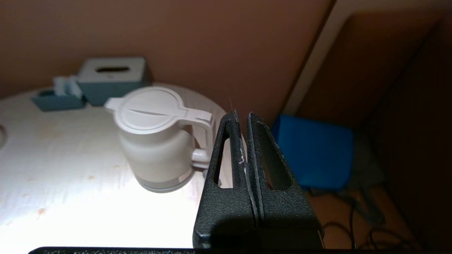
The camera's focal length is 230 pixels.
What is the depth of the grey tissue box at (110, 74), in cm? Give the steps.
Physical span ≈ 19.0 cm
Edges: (80, 89), (145, 59)
Apparent span = √((145 − 80)² + (89 − 59)²) = 72 px
Distance = focal length × physical span ÷ apparent span = 230 × 19.0 ÷ 72 = 60.7 cm
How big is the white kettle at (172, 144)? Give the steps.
Physical span ≈ 21.3 cm
Edges: (148, 86), (187, 179)
Apparent span = √((187 − 148)² + (179 − 86)²) = 101 px
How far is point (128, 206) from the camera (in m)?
0.476
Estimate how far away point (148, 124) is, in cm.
37.5
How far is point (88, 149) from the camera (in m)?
0.570
